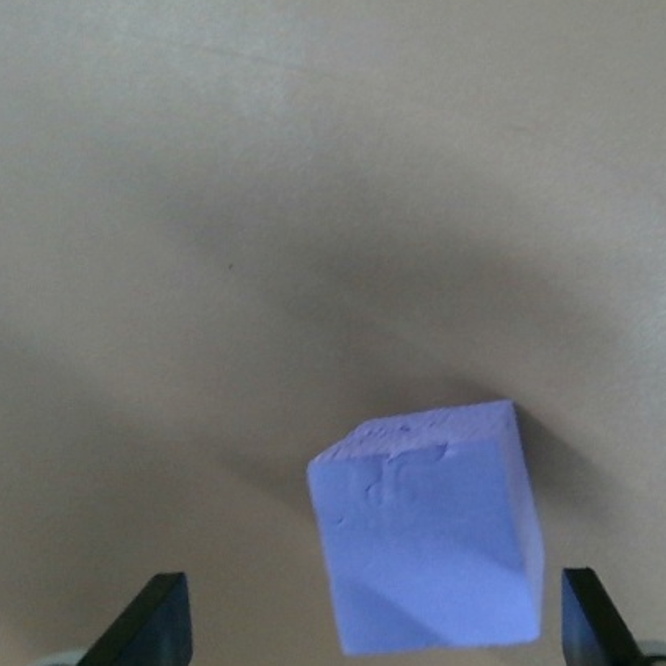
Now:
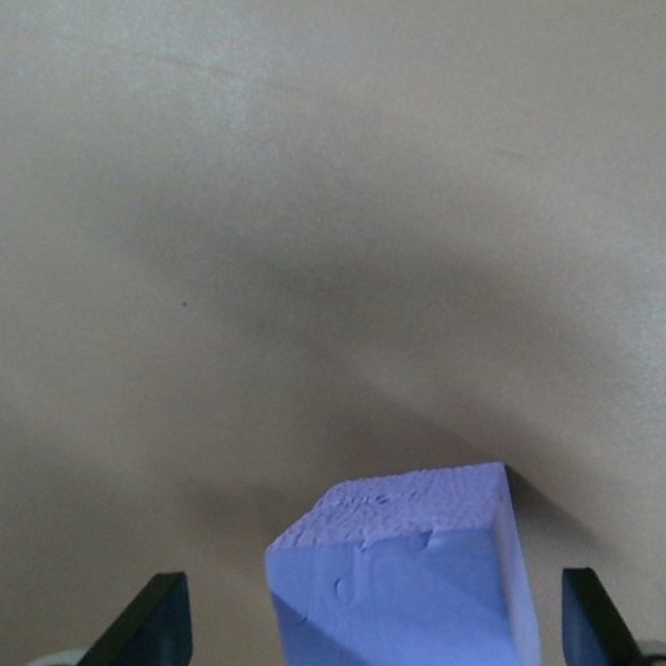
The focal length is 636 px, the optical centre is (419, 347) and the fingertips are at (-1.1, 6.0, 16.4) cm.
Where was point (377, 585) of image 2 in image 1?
[401, 491]
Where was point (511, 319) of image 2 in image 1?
[518, 274]
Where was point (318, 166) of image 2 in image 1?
[347, 142]
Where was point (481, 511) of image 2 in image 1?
[490, 429]
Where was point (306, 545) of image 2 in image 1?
[342, 458]
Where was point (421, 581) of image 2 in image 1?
[438, 487]
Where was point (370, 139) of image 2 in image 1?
[393, 117]
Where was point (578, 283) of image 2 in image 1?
[577, 241]
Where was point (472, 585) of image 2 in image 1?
[482, 488]
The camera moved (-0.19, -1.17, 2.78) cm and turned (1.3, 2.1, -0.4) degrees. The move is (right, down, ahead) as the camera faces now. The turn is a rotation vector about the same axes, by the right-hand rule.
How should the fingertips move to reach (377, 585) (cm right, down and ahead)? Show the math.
In image 1: (401, 491)
Lens distortion: small
Corrected for the turn = (401, 491) rotated by (-1.3, -2.1, 0.4) degrees = (376, 506)
Disparity in y = 506 − 585 = -79 px
Pixels from centre = 506 − 347 = 159 px
Depth = (focal length × move down − pixels from centre × move ahead) / disparity = (636 × (-1.17) − 159 × 2.78) / (-79) = (-744.12 − 442.02) / (-79) = -1186.14 / (-79) = 15.0 cm
Right of the camera = (x − centre x) × depth / focal length = (377 − 419) × 15.0 / 636 = -1.0 cm
Down from the camera = (y − centre y) × depth / focal length = (585 − 347) × 15.0 / 636 = 5.6 cm
Offset = (right, down, depth) − fingertips = (-1.0, 5.6, 15.0) − (-1.1, 6.0, 16.4) = (0.1, -0.4, -1.4) cm
Would the fingertips close on that exact spot? yes
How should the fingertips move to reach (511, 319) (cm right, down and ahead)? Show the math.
In image 1: (518, 274)
Lens distortion: small
Corrected for the turn = (518, 274) rotated by (-1.3, -2.1, 0.4) degrees = (494, 290)
Disparity in y = 290 − 319 = -29 px
Pixels from centre = 290 − 347 = -57 px
Depth = (focal length × move down − pixels from centre × move ahead) / disparity = (636 × (-1.17) − (-57) × 2.78) / (-29) = (-744.12 − (-158.46)) / (-29) = -585.66 / (-29) = 20.2 cm
Right of the camera = (x − centre x) × depth / focal length = (511 − 419) × 20.2 / 636 = 2.9 cm
Down from the camera = (y − centre y) × depth / focal length = (319 − 347) × 20.2 / 636 = -0.9 cm
Offset = (right, down, depth) − fingertips = (2.9, -0.9, 20.2) − (-1.1, 6.0, 16.4) = (4.0, -6.9, 3.8) cm
Would the fingertips close on that exact spot? no
